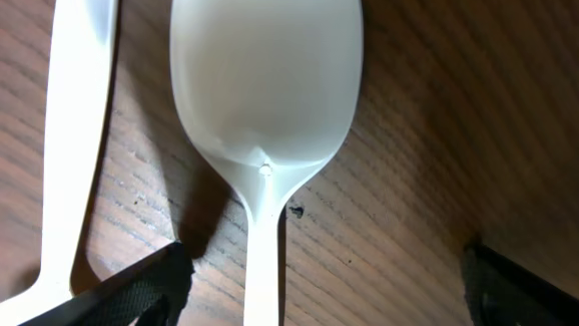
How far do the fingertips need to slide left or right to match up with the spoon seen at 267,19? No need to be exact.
1 centimetre to the left
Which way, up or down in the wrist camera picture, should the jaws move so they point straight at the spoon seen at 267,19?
Up
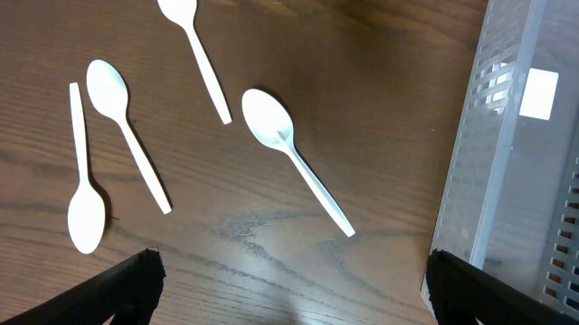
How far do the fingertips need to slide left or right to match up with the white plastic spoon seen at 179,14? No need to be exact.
11 centimetres to the left
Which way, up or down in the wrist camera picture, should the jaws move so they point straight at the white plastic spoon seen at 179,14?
Up
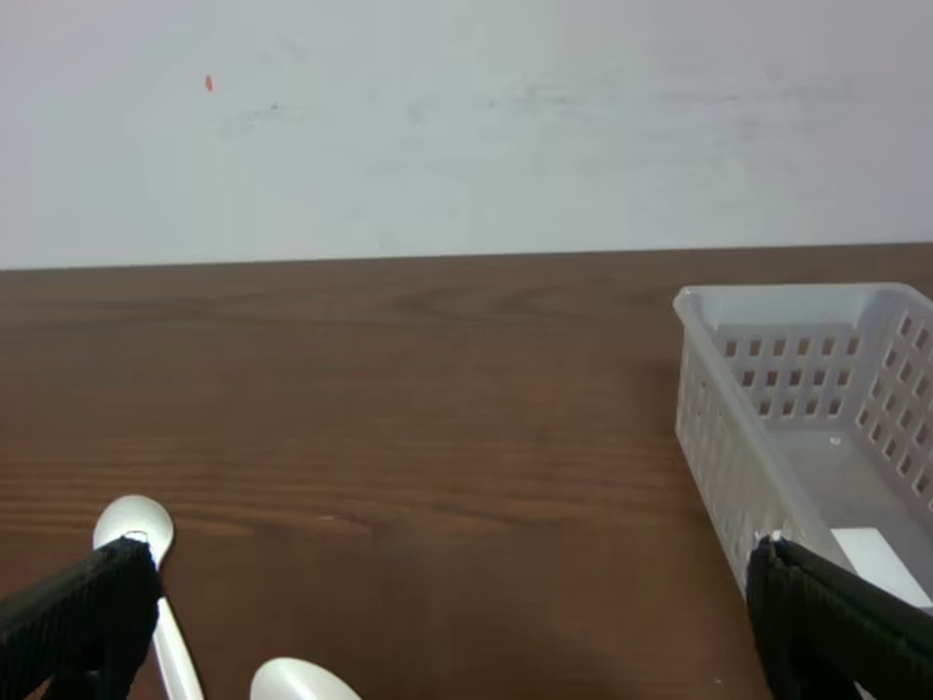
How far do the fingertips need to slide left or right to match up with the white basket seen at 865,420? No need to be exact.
24 centimetres to the right
